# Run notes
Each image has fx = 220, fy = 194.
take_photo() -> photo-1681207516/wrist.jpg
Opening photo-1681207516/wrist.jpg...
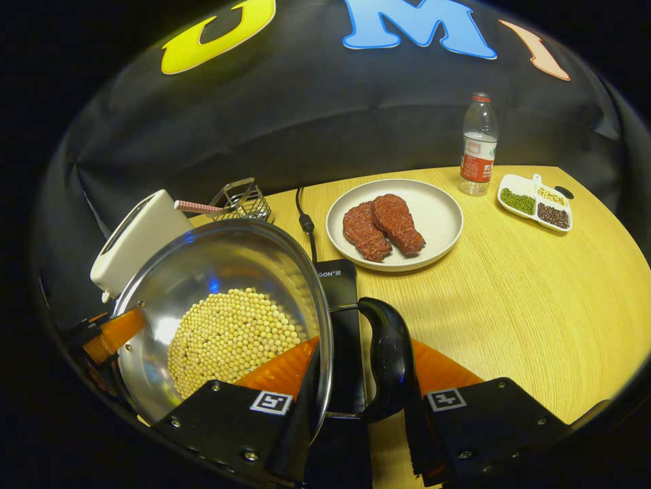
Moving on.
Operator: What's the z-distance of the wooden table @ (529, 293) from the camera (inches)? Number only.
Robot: 6.7
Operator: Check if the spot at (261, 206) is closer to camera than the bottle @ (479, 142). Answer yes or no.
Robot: No.
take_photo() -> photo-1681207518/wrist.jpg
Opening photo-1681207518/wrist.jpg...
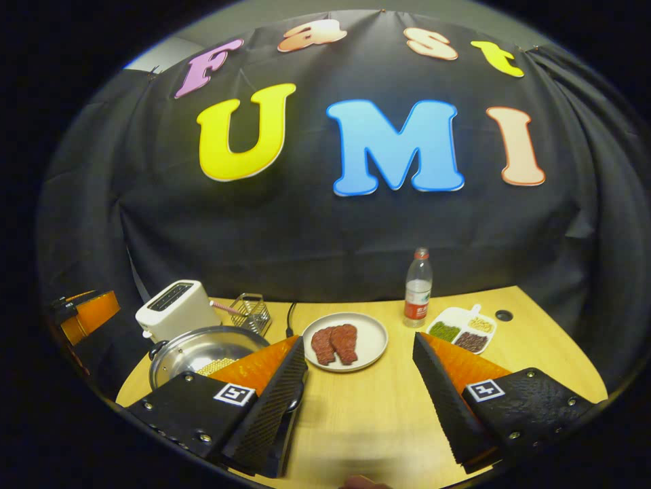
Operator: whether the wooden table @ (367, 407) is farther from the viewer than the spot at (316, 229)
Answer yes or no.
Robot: No.
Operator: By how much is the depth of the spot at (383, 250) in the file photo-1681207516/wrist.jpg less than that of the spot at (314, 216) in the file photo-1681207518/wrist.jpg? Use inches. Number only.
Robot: 11.2
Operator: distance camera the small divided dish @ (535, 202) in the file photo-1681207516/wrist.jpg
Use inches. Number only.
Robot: 9.6
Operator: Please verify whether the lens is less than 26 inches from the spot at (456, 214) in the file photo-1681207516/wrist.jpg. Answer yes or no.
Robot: Yes.
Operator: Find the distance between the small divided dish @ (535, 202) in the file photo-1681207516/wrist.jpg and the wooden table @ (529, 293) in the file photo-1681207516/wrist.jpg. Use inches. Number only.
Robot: 8.5
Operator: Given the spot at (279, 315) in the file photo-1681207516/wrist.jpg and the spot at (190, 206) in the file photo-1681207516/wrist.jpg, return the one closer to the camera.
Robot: spot at (279, 315) in the file photo-1681207516/wrist.jpg
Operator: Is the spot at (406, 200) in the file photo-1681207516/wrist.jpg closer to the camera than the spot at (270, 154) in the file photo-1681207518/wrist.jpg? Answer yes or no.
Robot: Yes.
